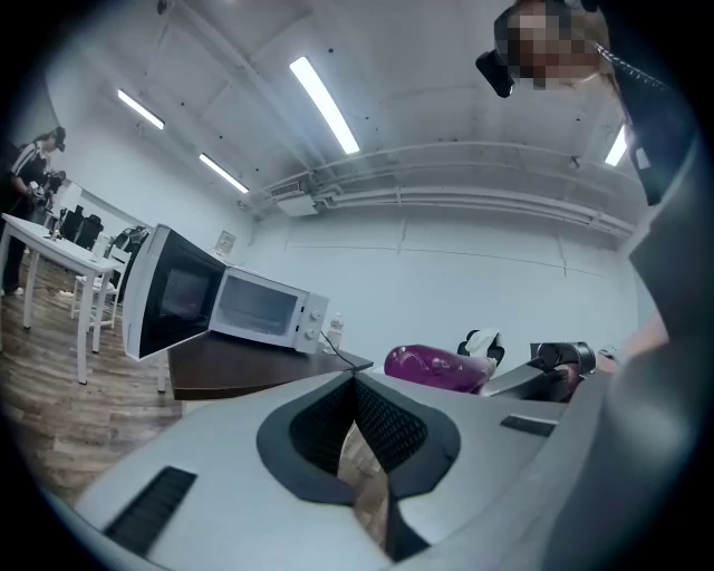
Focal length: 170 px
How far away from the viewer does the microwave at pixel [261, 313] sit? 0.59 m
Say the depth of the point at [258, 296]. 0.58 m
What's the depth of the point at [230, 385] in this frame? 0.26 m
